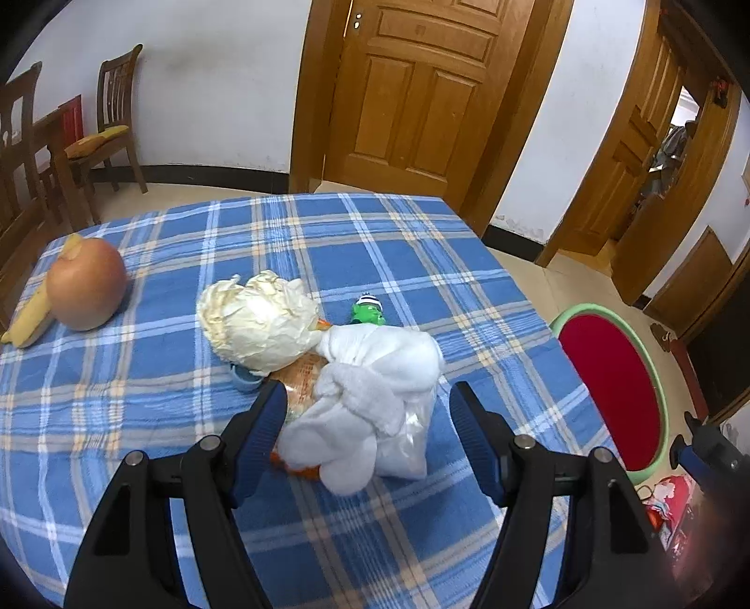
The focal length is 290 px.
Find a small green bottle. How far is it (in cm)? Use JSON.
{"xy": [368, 312], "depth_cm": 18.9}
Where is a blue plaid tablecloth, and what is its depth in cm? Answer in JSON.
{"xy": [399, 262], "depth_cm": 26.1}
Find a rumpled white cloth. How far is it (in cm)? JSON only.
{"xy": [370, 389], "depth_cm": 11.0}
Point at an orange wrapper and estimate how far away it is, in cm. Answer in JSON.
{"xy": [302, 375], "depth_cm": 15.0}
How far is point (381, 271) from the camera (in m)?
0.25
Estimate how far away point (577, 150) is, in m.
0.88
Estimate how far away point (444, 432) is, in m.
0.16
